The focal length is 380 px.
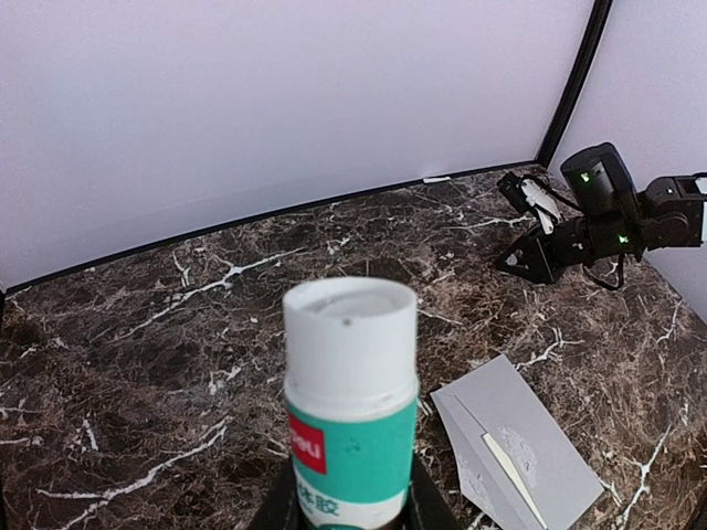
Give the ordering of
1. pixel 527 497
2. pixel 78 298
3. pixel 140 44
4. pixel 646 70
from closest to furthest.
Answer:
pixel 527 497 < pixel 140 44 < pixel 78 298 < pixel 646 70

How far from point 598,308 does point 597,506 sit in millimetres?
316

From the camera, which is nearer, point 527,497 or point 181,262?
point 527,497

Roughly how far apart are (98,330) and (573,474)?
0.582 meters

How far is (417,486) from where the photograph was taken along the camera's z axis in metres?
0.073

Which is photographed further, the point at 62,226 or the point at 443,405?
the point at 62,226

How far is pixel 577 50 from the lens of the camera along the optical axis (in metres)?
0.663

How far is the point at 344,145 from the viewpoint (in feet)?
1.925

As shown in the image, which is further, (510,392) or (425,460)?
(510,392)

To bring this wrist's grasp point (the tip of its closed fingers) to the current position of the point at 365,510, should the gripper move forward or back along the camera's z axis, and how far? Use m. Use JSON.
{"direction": "back", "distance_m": 0.032}

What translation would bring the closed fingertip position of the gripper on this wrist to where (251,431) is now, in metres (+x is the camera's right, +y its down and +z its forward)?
(-0.094, 0.109, 0.252)

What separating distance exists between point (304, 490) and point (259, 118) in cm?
49.9

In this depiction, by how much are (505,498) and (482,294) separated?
278 millimetres

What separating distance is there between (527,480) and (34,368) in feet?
1.890

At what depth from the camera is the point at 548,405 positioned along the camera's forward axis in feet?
1.281

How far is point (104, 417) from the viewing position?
1.062ft

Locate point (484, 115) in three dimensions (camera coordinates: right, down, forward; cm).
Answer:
(28.0, -30.3, 68.3)

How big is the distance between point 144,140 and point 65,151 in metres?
0.106

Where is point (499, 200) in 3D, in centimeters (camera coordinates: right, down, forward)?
(29.9, -12.8, 68.0)

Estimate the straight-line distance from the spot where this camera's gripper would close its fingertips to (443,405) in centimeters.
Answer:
32.5

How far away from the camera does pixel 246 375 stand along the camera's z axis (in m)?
0.387

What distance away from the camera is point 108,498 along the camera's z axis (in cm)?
26.8

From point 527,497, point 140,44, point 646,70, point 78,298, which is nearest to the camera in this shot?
point 527,497

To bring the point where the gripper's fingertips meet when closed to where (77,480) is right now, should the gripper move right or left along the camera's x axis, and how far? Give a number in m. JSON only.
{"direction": "left", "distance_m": 0.268}

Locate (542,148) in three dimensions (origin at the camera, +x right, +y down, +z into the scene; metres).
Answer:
(0.514, -0.306, 0.857)

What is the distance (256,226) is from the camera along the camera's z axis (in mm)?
550

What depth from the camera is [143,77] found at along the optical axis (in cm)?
36.6
